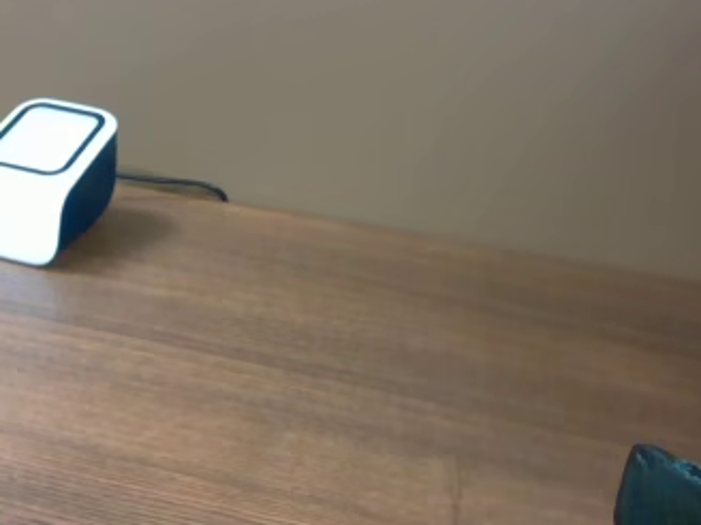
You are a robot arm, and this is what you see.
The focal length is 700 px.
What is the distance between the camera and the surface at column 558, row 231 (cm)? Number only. 63.1
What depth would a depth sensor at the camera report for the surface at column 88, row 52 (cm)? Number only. 57.7
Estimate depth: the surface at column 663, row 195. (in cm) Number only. 60.9
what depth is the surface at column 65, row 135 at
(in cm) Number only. 50.4
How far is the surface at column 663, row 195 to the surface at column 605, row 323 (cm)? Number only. 14.2
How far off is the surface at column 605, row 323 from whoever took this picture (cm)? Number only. 54.4
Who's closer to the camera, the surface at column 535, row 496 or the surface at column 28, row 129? surface at column 535, row 496
